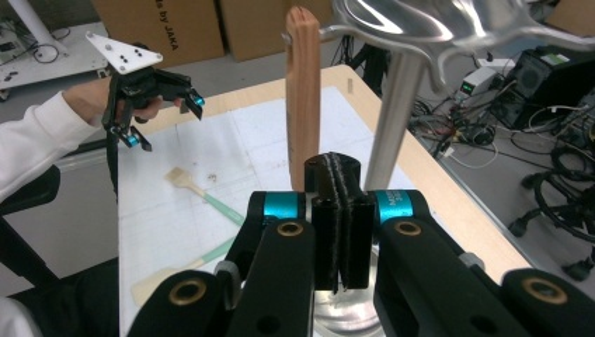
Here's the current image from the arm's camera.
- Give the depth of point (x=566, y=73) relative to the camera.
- Its depth is about 51 in.
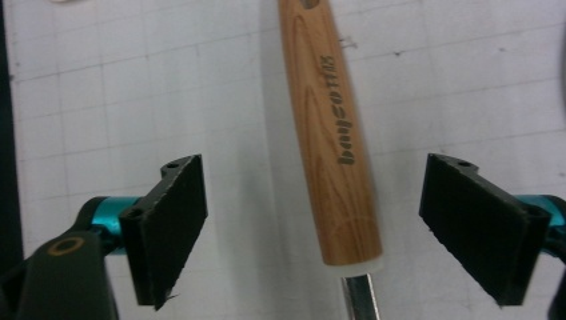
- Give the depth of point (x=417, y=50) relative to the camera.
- Its depth is about 4 in.
